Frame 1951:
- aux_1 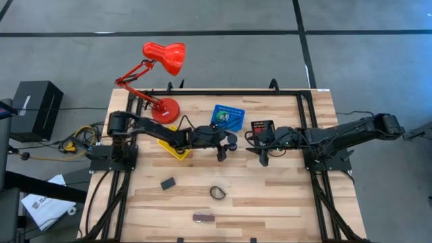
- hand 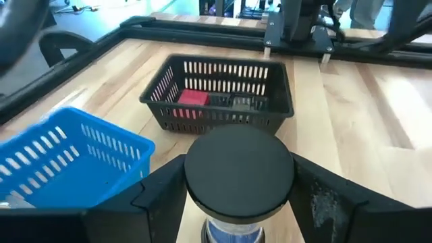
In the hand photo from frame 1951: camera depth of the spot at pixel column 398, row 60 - 39 cm
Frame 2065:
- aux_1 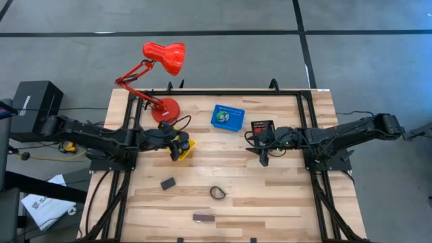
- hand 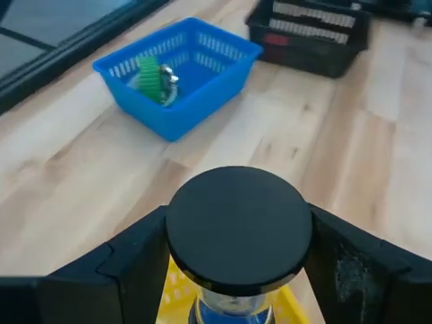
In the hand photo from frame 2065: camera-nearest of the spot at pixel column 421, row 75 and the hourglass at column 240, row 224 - The hourglass at column 240, row 224
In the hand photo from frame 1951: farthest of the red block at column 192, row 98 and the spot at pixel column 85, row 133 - The red block at column 192, row 98
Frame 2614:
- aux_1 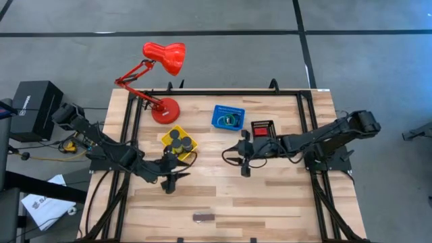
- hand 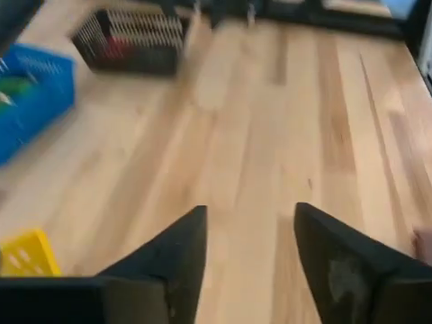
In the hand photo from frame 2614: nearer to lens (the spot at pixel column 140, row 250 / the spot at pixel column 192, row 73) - The spot at pixel column 140, row 250
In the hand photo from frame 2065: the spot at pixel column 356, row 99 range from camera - 37 cm
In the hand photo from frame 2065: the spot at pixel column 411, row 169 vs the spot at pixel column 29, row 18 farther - The spot at pixel column 29, row 18
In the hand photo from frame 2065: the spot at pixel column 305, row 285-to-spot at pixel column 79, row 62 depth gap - 17 cm
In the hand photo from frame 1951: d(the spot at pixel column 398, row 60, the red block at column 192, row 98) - 38 cm
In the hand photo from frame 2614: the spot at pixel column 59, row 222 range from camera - 28 cm
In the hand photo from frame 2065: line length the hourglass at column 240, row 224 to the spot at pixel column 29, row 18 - 278 cm
